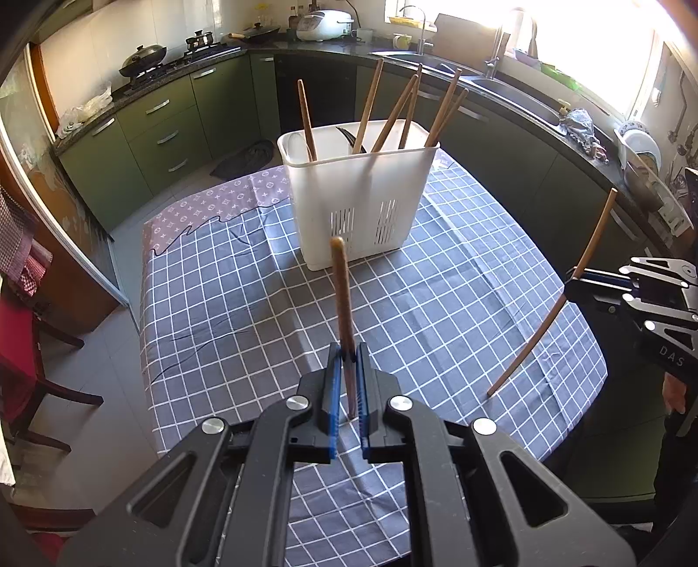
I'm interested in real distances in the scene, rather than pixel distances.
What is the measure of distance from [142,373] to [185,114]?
5.145ft

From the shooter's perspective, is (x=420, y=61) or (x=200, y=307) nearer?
(x=200, y=307)

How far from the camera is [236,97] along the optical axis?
128.4 cm

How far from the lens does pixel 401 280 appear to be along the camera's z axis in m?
0.324

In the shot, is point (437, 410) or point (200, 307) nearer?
point (437, 410)

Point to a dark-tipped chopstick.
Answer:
(341, 301)

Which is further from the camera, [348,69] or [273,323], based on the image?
[348,69]

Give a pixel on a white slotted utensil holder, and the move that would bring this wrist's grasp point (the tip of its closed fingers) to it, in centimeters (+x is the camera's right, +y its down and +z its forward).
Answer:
[358,196], offset (1.1, -11.7, 10.9)

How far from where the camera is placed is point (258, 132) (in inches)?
64.36

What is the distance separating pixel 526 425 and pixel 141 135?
184.5 centimetres

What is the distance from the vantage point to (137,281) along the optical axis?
1116mm

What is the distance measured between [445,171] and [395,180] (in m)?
0.286

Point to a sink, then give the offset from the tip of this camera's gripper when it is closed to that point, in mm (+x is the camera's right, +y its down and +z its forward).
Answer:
(515, 92), offset (716, -856, 613)

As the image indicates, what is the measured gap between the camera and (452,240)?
35.9cm

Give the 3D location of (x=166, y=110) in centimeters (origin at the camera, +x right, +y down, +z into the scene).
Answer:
(-100.9, -98.4, 100.5)

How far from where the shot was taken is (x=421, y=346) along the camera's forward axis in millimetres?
281

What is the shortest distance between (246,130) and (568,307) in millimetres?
1962

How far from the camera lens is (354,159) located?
0.654ft

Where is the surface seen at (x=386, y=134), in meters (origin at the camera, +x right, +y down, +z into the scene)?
(0.033, -0.123, 0.193)

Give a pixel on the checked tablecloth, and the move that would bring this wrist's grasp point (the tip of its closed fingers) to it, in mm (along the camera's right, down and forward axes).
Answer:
(436, 305), offset (108, -11, 177)

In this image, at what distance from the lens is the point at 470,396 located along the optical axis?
0.252m
